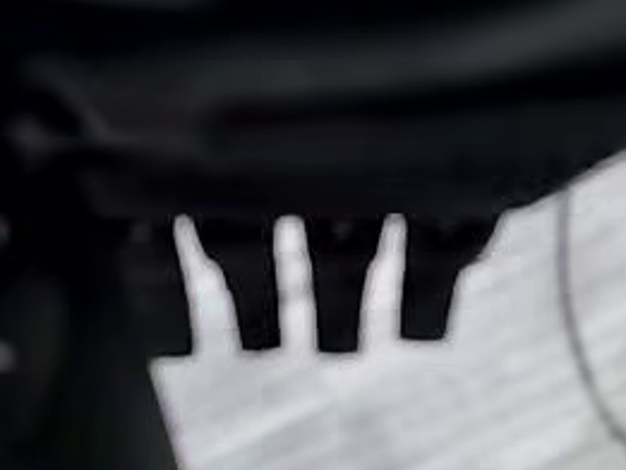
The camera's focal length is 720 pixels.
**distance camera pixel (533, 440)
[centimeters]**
It's 58.4 centimeters away.

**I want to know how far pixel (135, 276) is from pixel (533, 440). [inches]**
They're about 21.7 inches apart.

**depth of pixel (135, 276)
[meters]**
I'd estimate 0.101 meters.

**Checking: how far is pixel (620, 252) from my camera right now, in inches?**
24.7 inches from the camera.

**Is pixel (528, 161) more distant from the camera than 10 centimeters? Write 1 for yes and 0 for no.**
0

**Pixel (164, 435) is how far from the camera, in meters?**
About 0.086 meters.

